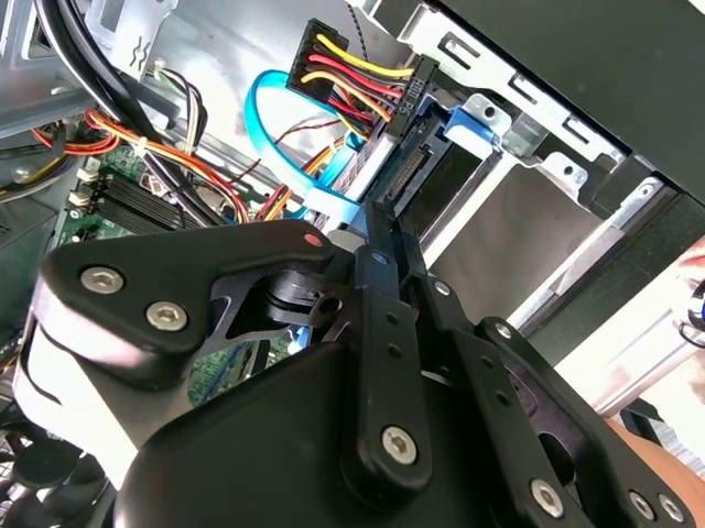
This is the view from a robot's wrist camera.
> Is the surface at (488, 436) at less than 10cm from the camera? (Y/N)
Y
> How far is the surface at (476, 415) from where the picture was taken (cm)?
7.9cm
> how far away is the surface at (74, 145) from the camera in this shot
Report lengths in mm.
264mm
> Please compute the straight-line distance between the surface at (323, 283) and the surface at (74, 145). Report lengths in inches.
9.3in
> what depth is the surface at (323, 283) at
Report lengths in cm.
11.2cm
